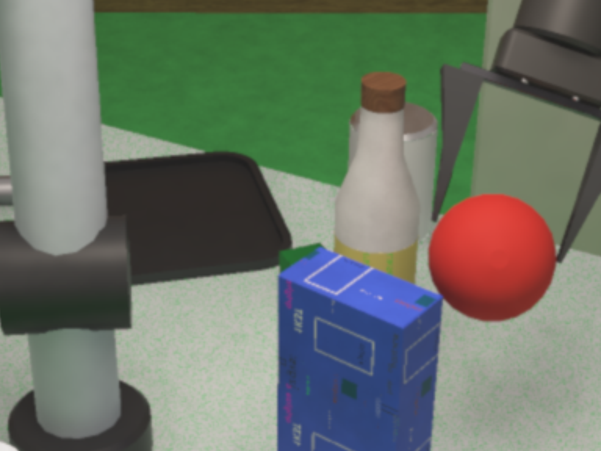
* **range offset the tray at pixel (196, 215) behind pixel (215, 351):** 6.9 inches.
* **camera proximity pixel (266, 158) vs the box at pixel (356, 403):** The box at pixel (356, 403).
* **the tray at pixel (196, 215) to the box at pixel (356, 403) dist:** 17.8 inches.
